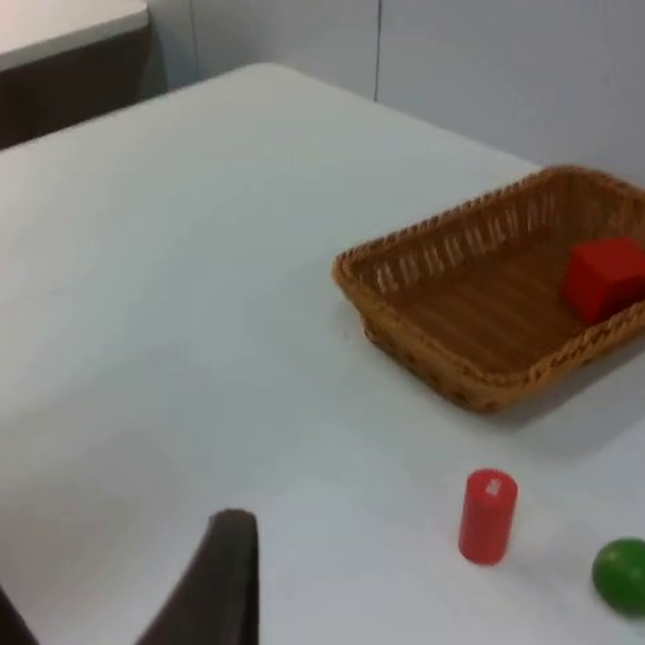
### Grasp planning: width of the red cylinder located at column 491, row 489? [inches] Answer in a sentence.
For the red cylinder located at column 491, row 489, the width is 1.1 inches.

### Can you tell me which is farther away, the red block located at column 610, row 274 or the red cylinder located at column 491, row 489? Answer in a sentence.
When the red block located at column 610, row 274 and the red cylinder located at column 491, row 489 are compared by camera distance, the farther is the red block.

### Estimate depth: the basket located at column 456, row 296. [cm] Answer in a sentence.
The basket located at column 456, row 296 appears at a camera distance of 70.4 centimeters.

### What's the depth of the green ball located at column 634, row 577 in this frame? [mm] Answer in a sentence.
The estimated depth of the green ball located at column 634, row 577 from the camera is 454 millimeters.

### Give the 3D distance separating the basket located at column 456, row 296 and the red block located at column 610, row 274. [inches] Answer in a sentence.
The distance of the basket located at column 456, row 296 from the red block located at column 610, row 274 is about 4.9 inches.

